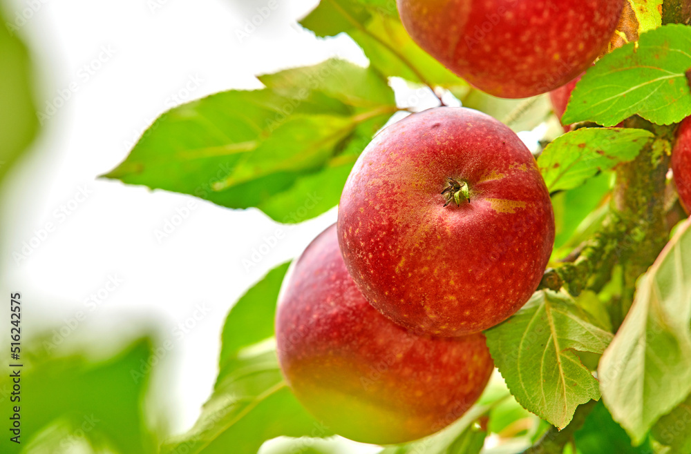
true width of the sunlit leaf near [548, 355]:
35 mm
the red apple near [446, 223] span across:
64 mm
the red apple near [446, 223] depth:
260 mm
